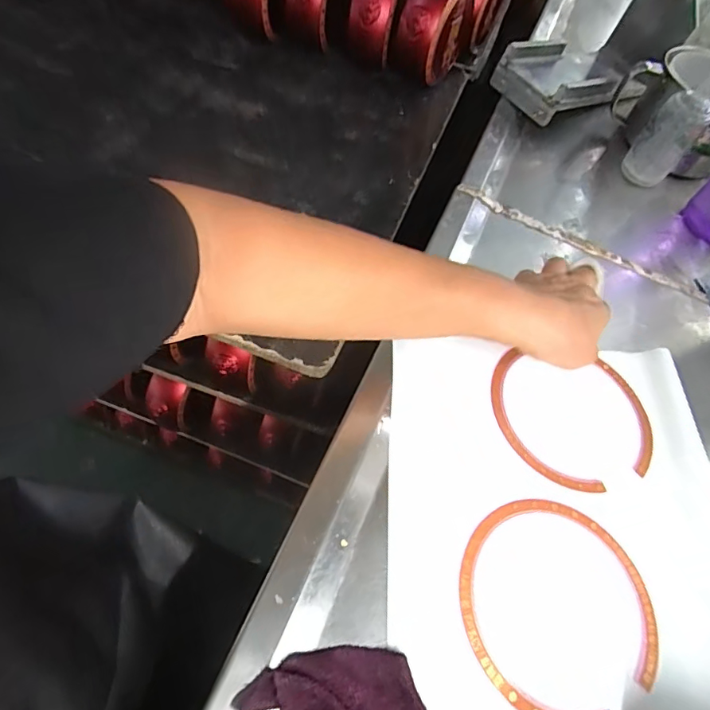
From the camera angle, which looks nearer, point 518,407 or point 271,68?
point 518,407

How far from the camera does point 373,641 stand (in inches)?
11.92

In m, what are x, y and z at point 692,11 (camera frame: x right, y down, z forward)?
(0.447, -0.455, 0.655)

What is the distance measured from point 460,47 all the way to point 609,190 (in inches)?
12.64

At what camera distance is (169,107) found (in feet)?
2.069

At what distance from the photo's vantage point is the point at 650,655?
0.328 meters

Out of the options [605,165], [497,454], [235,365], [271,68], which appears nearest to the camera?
[497,454]

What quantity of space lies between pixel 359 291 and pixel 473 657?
23.9 cm

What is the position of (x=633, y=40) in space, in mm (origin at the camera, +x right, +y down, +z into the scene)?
(403, -456, 716)

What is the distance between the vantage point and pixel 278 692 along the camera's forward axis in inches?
10.78

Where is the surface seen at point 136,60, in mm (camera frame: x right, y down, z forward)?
(-297, -400, 673)

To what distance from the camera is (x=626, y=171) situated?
0.612 m

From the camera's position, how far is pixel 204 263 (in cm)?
26.1

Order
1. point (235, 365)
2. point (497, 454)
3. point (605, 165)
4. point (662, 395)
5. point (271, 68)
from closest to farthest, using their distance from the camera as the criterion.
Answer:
point (497, 454) < point (662, 395) < point (235, 365) < point (605, 165) < point (271, 68)

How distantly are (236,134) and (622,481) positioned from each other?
574 mm

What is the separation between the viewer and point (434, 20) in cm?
62.3

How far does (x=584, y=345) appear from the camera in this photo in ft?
1.136

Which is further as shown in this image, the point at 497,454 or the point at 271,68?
the point at 271,68

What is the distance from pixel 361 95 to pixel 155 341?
52.2 cm

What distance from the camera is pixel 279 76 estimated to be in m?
0.695

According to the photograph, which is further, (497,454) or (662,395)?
(662,395)

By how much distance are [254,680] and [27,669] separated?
0.120 metres

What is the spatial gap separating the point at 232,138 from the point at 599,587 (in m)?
0.614
